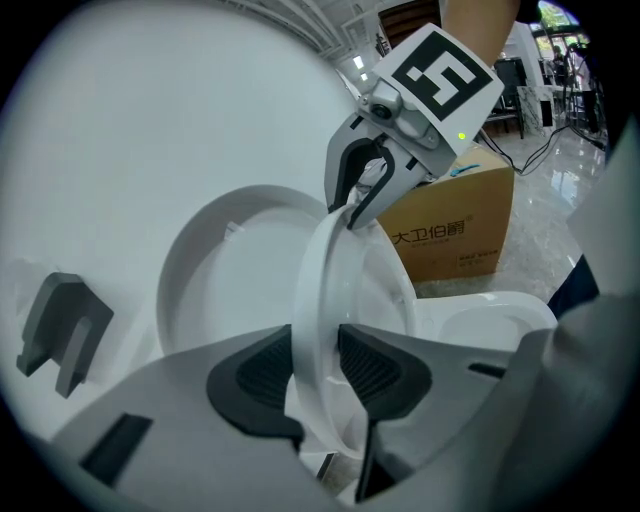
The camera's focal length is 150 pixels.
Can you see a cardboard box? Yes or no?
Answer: yes
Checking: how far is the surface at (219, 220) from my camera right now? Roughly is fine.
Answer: 141 mm
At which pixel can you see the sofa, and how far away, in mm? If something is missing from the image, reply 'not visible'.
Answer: not visible
